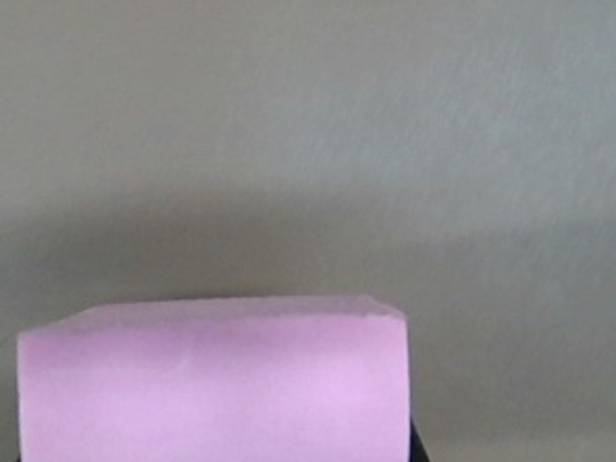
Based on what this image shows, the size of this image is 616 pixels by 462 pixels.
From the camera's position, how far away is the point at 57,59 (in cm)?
26.5

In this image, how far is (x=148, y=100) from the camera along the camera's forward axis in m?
0.265

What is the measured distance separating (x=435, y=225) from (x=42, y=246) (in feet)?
0.429

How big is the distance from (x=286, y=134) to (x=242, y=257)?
0.043 meters

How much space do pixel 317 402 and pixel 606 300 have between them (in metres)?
0.168

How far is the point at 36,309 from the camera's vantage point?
0.271m

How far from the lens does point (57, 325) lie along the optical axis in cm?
12.7

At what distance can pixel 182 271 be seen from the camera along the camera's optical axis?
268 millimetres

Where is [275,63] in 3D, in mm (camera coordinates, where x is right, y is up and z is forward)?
(-11, 56, 262)

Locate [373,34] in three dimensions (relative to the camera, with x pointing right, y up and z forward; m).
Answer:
(0.021, 0.065, 0.261)

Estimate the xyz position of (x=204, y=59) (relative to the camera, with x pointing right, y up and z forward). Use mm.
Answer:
(-34, 57, 263)

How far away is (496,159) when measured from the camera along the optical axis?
262 mm

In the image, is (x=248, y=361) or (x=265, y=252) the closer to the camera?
(x=248, y=361)

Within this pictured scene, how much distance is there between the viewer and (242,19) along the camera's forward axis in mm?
262

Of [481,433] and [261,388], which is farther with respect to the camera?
[481,433]

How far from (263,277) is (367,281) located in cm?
3.4

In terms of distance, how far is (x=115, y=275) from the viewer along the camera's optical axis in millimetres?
269

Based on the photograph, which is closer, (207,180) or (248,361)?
(248,361)

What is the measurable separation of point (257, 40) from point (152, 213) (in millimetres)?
67

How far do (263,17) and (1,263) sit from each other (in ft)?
0.396

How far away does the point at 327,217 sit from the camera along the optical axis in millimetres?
265
